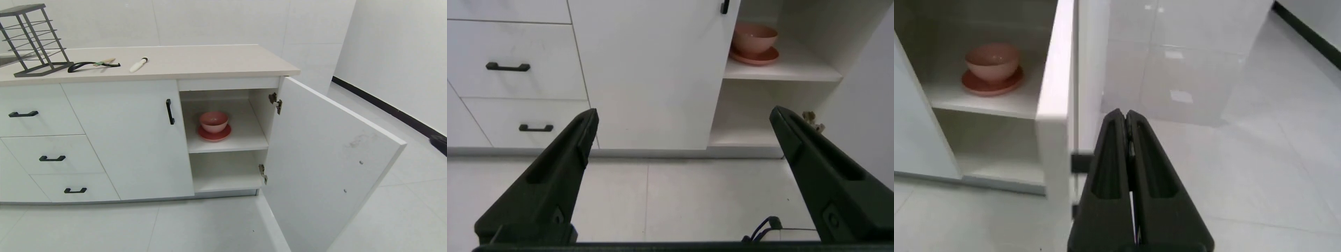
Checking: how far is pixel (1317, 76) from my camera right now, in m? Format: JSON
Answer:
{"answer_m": 1.68}
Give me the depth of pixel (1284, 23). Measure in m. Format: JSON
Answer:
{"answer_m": 2.25}
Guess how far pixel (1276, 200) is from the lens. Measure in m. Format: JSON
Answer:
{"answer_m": 1.02}
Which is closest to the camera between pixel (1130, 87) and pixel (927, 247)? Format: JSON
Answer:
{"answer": "pixel (927, 247)"}
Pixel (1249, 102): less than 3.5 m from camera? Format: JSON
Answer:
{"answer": true}
